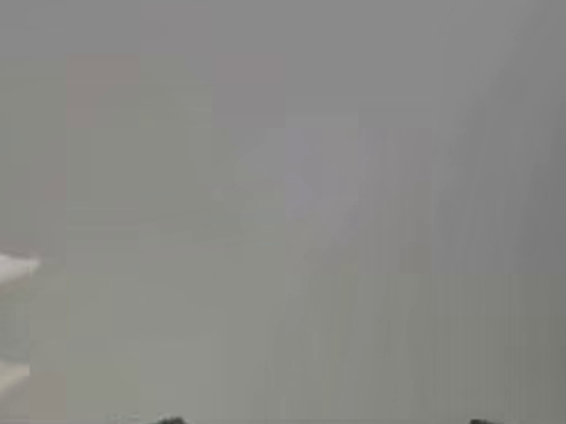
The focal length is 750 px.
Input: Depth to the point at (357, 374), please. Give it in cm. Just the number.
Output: 70.6
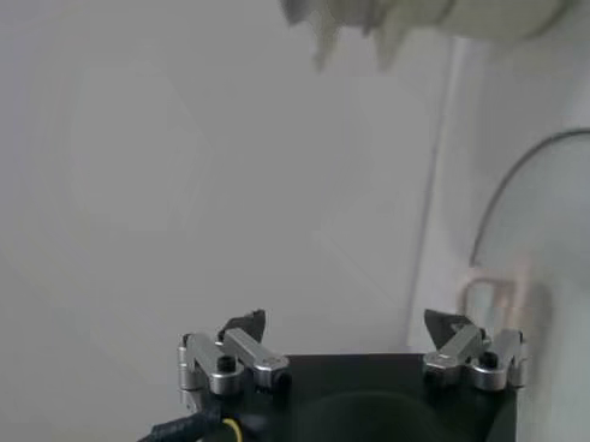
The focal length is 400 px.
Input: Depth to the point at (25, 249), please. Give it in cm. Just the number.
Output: 70.1
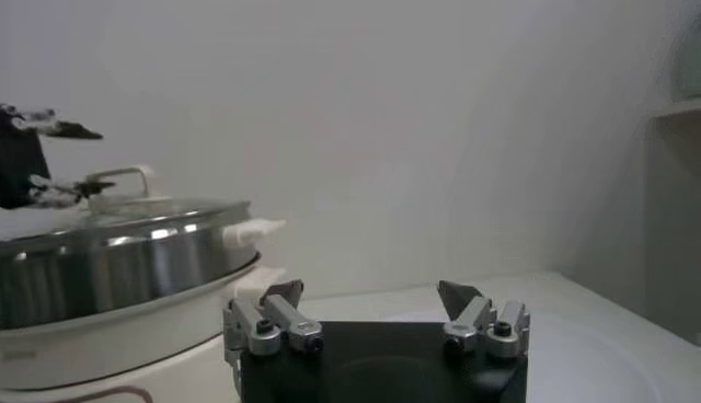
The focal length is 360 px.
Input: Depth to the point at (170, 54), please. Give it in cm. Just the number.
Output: 70.5
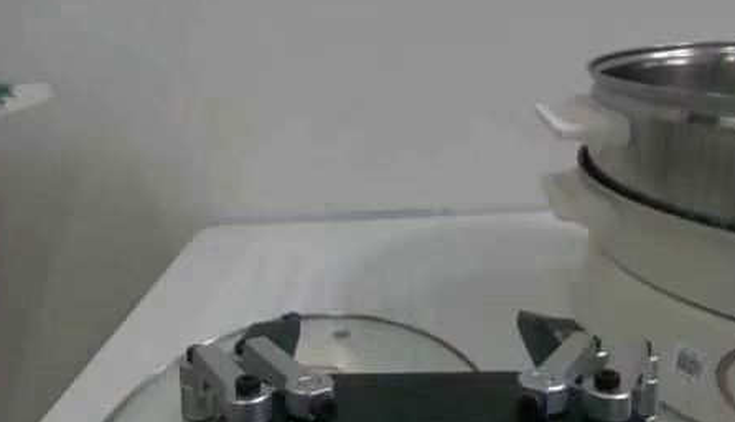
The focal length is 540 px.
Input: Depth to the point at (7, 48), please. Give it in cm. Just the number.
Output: 66.5
